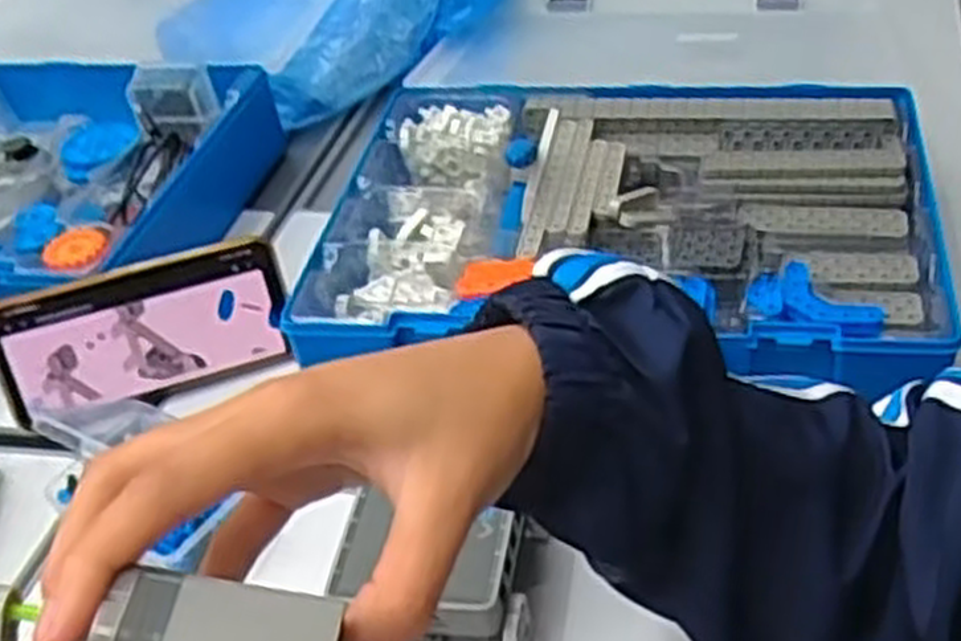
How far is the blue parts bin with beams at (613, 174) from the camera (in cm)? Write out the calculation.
Endpoints: (284, 305), (960, 339)
Actual size ≈ 41.8 cm
Size in pixels = √((960 − 284)² + (339 − 305)²) = 677 px
Focal length ≈ 1060 px
Depth = focal length × actual size ÷ size in pixels = 1060 × 41.8 ÷ 677 = 65.4 cm
